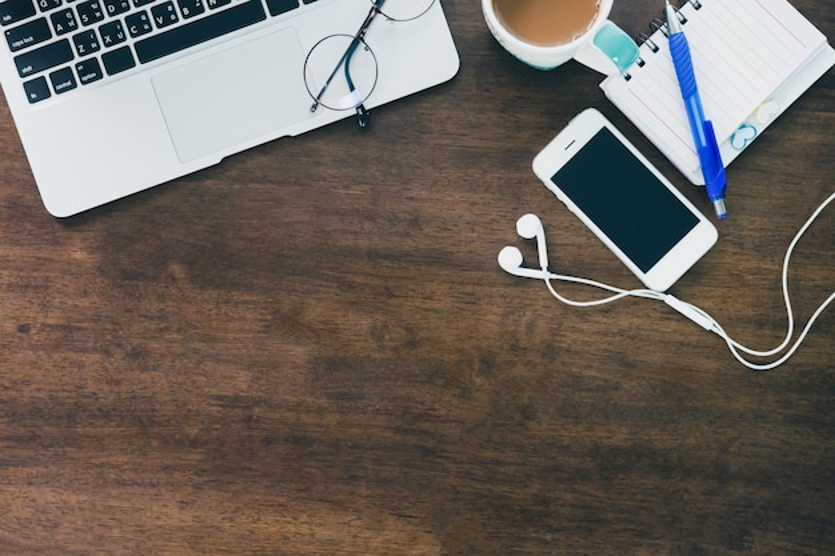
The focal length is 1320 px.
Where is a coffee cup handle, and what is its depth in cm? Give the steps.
Pixel: (608, 51)
Edges: (574, 58), (636, 46)
Size in the image = sqrt((636 - 574)^2 + (58 - 46)^2) = 63 px
Real size: about 4.0 cm
Distance = focal length * real size / size in the image = 1320 * 4.0 / 63 = 83.8 cm
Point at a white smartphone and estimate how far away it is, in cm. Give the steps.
Pixel: (624, 200)
Edges: (558, 135), (691, 266)
Size in the image = sqrt((691 - 558)^2 + (266 - 135)^2) = 187 px
Real size: about 12.7 cm
Distance = focal length * real size / size in the image = 1320 * 12.7 / 187 = 89.6 cm
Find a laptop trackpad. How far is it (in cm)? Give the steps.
Pixel: (234, 95)
Edges: (167, 124), (303, 63)
Size in the image = sqrt((303 - 167)^2 + (124 - 63)^2) = 149 px
Real size: about 10.2 cm
Distance = focal length * real size / size in the image = 1320 * 10.2 / 149 = 90.4 cm
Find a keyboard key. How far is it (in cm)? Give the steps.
Pixel: (43, 58)
Edges: (18, 67), (71, 48)
Size in the image = sqrt((71 - 18)^2 + (67 - 48)^2) = 56 px
Real size: about 3.8 cm
Distance = focal length * real size / size in the image = 1320 * 3.8 / 56 = 89.6 cm
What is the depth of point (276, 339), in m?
0.917
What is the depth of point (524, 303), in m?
0.908
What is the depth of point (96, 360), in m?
0.923
